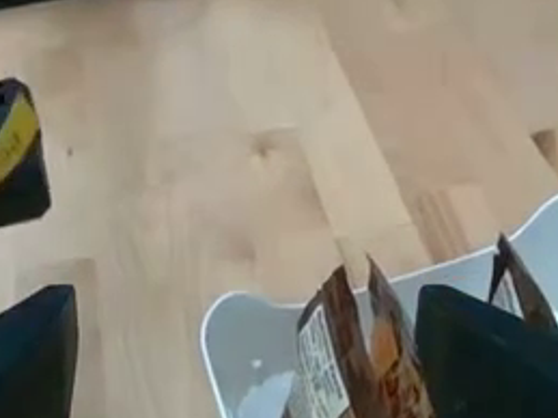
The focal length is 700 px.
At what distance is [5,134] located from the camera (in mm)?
203

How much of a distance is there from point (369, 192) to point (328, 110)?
0.248 feet

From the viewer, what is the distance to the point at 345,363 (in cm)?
23.6

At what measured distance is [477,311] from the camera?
9.8 centimetres

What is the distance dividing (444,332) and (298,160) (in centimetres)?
35.6

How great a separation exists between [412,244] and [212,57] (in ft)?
0.705

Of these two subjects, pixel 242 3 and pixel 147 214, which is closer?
pixel 147 214

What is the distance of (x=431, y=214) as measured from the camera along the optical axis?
42.5cm

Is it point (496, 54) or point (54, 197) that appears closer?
point (54, 197)

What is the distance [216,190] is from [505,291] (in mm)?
215

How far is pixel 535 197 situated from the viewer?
17.04 inches

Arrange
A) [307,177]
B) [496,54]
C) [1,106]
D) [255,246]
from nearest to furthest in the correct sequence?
[1,106] < [255,246] < [307,177] < [496,54]

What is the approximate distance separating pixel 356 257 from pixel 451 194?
0.244 ft

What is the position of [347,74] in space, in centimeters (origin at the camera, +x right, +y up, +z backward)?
(4.7, 9.6, -50.7)

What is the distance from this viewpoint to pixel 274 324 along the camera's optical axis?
31.8cm

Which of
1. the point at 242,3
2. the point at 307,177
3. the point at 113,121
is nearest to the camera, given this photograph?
the point at 307,177

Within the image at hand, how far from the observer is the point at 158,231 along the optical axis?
41.8 centimetres

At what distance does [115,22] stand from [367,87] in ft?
0.691

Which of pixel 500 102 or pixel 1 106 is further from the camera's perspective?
pixel 500 102

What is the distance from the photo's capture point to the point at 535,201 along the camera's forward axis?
16.94 inches

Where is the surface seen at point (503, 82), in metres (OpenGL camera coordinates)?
(0.150, 0.086, -0.498)

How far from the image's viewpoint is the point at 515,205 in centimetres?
42.8

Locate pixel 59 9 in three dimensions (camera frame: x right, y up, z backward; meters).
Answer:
(-0.185, 0.168, -0.568)
